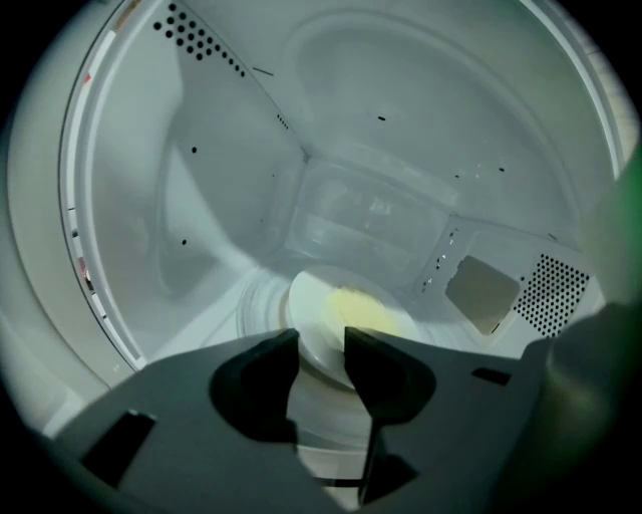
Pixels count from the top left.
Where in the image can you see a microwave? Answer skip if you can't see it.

(x=201, y=200)

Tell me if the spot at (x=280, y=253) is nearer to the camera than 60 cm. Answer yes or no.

Yes.

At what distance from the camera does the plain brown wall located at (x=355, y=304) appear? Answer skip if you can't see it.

skip

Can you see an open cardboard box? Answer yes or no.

No.

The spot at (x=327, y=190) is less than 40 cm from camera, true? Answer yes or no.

Yes.

